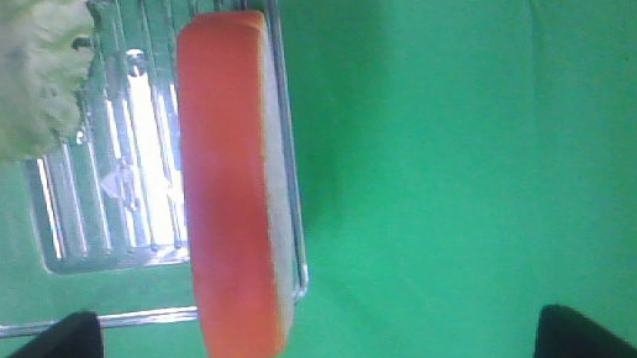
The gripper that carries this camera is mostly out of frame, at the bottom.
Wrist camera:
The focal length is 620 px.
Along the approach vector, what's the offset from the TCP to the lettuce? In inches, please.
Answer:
Approximately 6.7 inches
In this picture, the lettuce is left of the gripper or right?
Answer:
Left
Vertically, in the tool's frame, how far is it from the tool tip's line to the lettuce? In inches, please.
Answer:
1.9 inches up
